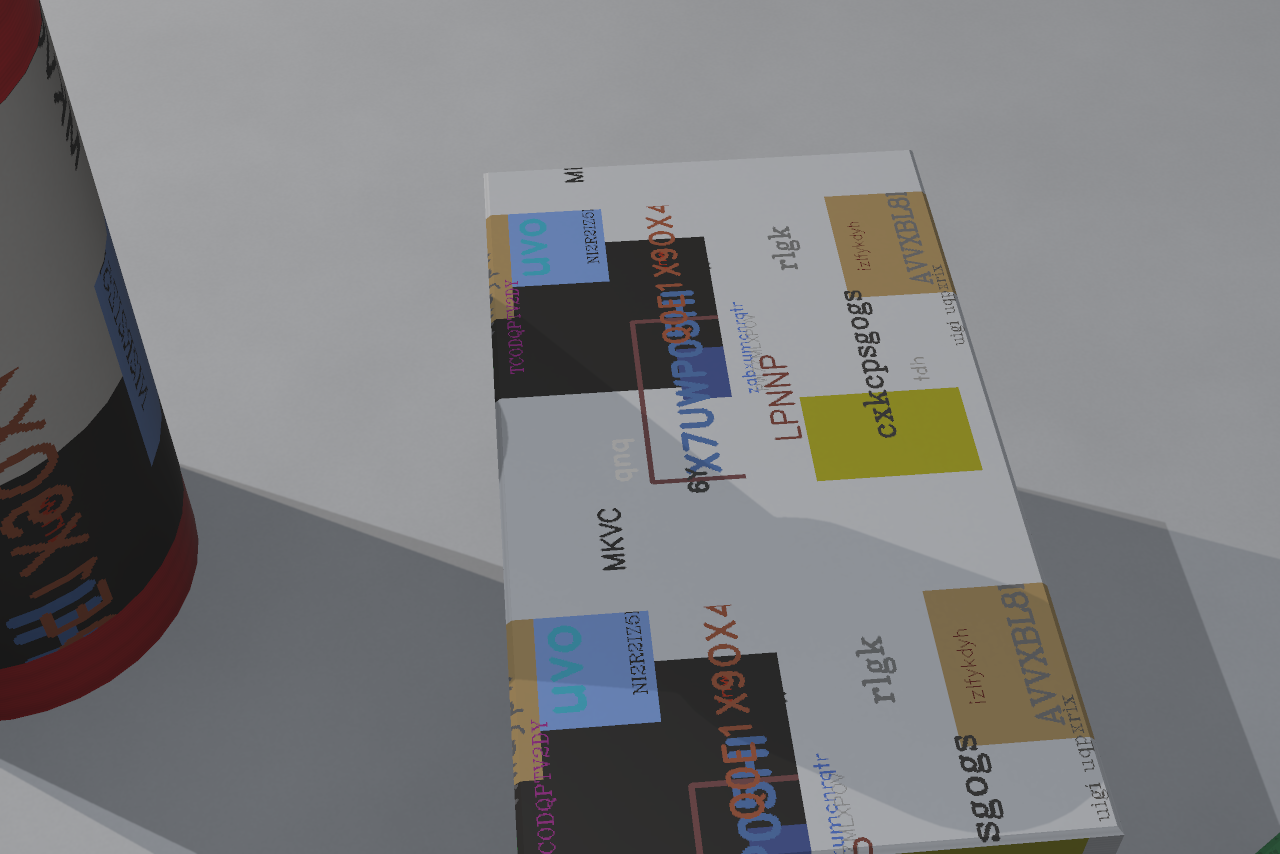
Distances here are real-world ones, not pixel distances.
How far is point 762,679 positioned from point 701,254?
78 millimetres

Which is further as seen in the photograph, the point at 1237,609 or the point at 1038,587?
the point at 1237,609

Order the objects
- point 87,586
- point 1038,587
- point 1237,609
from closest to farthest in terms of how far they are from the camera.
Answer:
point 1038,587 → point 87,586 → point 1237,609

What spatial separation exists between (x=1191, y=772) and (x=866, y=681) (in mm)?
106

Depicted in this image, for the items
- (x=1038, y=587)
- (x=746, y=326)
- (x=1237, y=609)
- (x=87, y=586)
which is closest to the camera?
(x=1038, y=587)

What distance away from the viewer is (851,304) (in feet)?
0.843

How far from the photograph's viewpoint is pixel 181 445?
1.110 feet

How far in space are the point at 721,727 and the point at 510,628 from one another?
1.19 inches

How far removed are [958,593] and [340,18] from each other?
0.273 m

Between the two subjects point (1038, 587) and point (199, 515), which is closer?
point (1038, 587)

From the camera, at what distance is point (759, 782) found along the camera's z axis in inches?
7.99

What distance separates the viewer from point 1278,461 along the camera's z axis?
1.109 ft

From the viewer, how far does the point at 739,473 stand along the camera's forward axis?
9.24 inches

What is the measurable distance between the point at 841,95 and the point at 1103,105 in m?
0.063

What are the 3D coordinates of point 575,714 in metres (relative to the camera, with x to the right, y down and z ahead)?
(-0.008, 0.035, 0.209)

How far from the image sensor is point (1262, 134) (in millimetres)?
406

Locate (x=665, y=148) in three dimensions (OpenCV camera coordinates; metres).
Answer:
(0.006, -0.065, 0.401)

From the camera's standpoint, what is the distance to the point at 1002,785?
0.203 m

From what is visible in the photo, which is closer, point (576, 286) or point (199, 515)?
point (576, 286)

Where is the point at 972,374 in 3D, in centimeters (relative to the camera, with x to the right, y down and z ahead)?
(4.8, -0.8, 24.7)

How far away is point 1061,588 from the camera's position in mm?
317

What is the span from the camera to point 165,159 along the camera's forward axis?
0.397 meters

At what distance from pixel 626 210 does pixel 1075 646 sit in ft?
0.380
